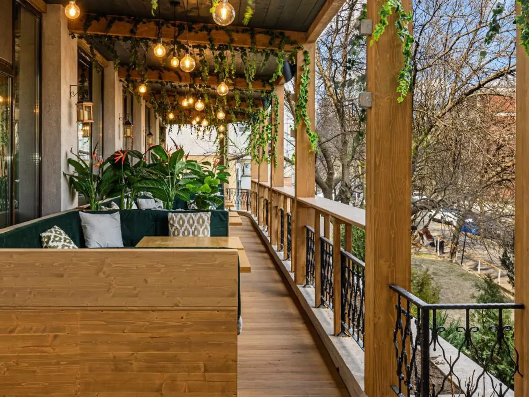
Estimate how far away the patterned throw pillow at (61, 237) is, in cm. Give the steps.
Opposite edges: (41, 245), (77, 245)
Real span ≈ 27.7 cm
Span in the image = 77 - 41 = 36 px
Focal length ≈ 570 px
Distance from the camera = focal length · real span / span in the image = 570 · 27.7 / 36 = 438.6 cm
